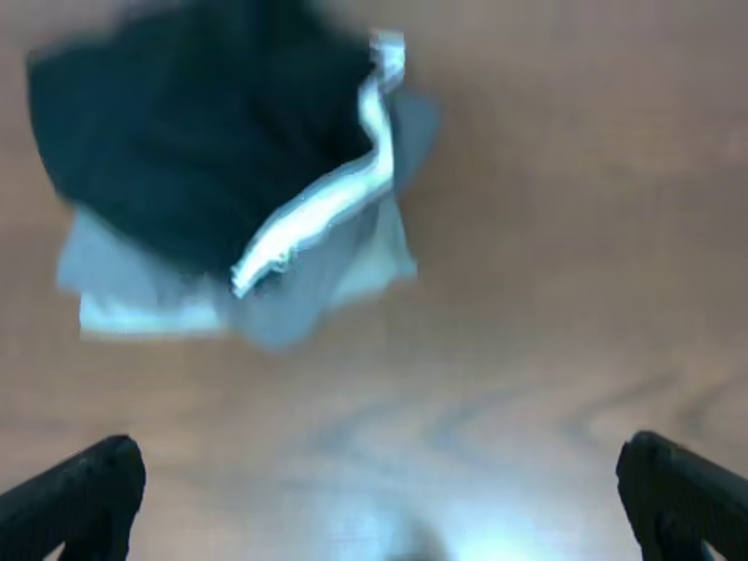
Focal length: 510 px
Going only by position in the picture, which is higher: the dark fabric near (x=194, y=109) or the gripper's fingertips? The dark fabric near (x=194, y=109)
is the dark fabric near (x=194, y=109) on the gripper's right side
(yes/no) No
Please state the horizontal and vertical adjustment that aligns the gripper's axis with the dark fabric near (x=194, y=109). Left by 11.0cm, then up by 3.2cm
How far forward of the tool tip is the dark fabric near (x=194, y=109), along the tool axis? ~23.8cm
